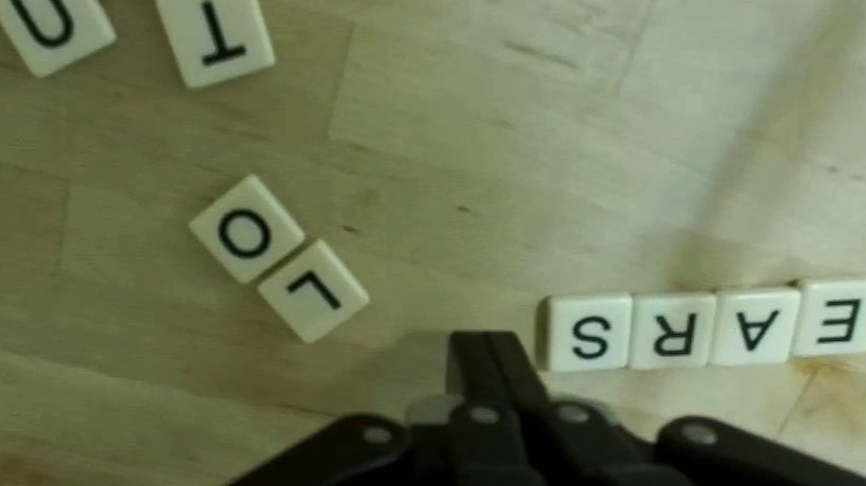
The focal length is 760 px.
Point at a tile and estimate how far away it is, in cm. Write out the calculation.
Pixel: (213, 20)
Opposite edges: (171, 43), (261, 15)
Size in pixels = √((261 − 171)² + (43 − 15)²) = 94 px
Physical size ≈ 1.9 cm
Depth = focal length × physical size ÷ size in pixels = 760 × 1.9 ÷ 94 = 15.4 cm
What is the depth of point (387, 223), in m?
0.169
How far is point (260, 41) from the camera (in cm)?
15.1
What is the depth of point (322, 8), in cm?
15.0
